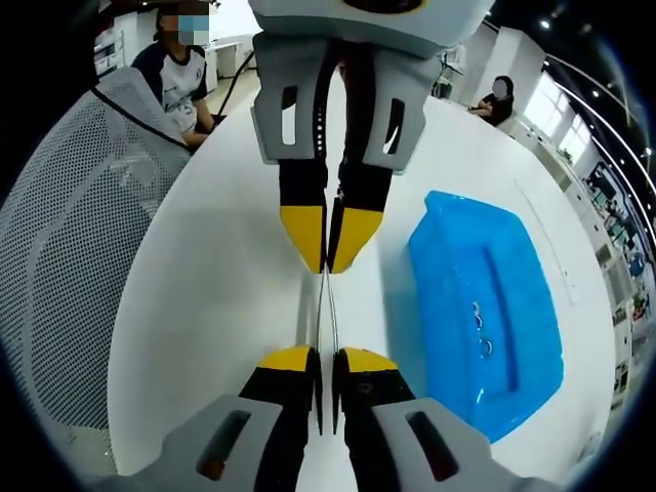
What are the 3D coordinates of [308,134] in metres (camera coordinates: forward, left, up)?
(0.085, 0.010, 0.050)

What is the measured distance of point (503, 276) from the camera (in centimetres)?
16.3

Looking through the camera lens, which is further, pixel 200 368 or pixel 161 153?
pixel 161 153

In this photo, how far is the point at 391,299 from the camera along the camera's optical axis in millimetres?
150

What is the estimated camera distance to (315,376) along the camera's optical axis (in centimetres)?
9.6

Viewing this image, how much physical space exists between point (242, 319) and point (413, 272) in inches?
5.16

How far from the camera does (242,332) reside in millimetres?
123

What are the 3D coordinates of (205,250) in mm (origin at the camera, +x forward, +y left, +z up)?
(149, 97, 0)

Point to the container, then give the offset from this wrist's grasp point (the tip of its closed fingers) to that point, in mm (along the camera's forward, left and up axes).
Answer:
[487, 306], offset (28, -137, 11)

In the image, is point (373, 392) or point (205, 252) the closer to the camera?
point (373, 392)

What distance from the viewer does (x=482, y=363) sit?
0.410ft

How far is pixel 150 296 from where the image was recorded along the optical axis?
0.12 m

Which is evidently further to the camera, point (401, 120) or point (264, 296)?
point (264, 296)

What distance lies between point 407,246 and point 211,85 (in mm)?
3760

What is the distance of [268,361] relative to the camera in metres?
0.09

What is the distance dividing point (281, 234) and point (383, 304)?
9.4cm

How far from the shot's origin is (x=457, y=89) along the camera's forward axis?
8.891 feet

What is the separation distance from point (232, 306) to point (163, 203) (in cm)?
13.8
